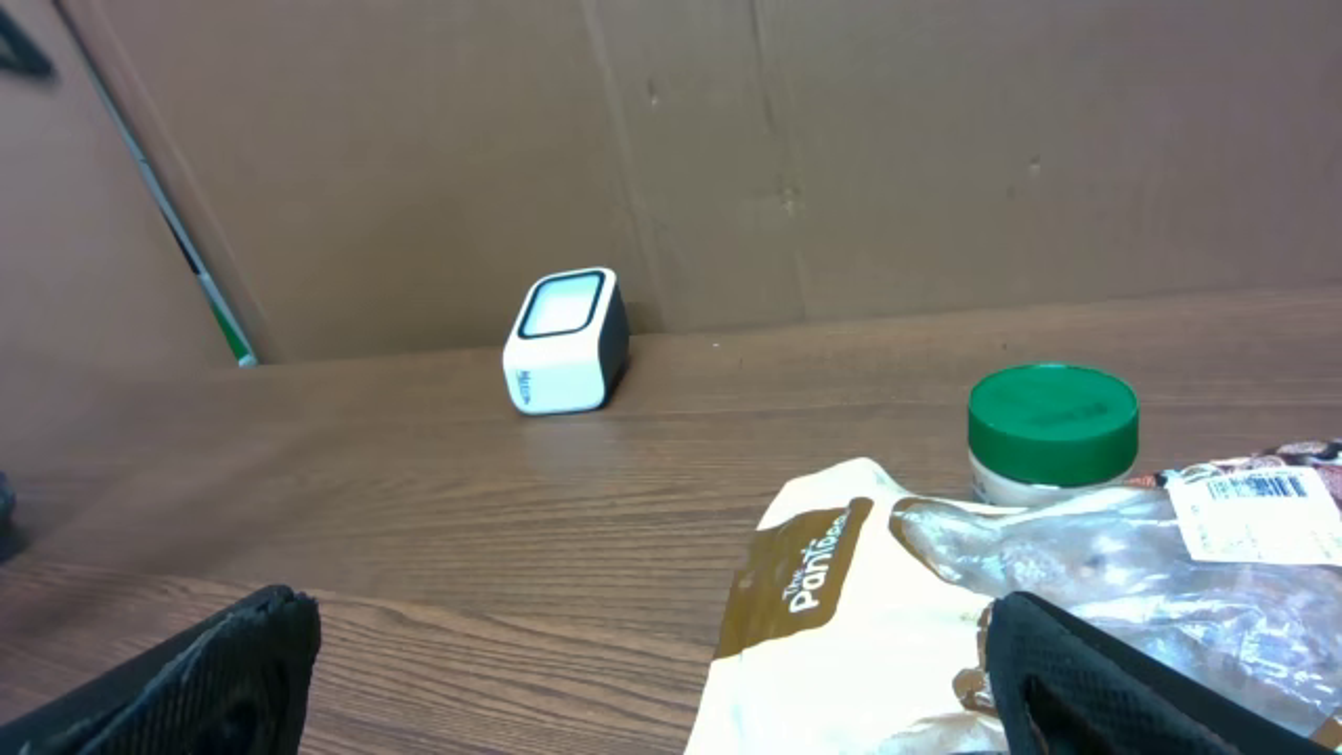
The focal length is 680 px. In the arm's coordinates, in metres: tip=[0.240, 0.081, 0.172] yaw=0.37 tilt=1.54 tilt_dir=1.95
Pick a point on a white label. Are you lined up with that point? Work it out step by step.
White label: at (1261, 516)
Spot straight below the gripper: below the image
Offset right in the image: about 0.167 m
Offset up in the image: about 0.101 m
Image right, in the arm's axes = (cos(yaw), sin(yaw)) = (cos(0.37), sin(0.37)) = (0.932, 0.362)
Image up, in the arm's axes = (-sin(yaw), cos(yaw)) = (-0.362, 0.932)
Move = offset right * image right + offset up * image up = 0.167 * (0.932, 0.362) + 0.101 * (-0.362, 0.932) = (0.119, 0.155) m
New position = tip + move = (0.240, 0.081) + (0.119, 0.155) = (0.359, 0.236) m
Distance to move = sqrt(0.119^2 + 0.155^2) = 0.195 m
Lined up (within 0.02 m)? 0.195 >= 0.02, so no
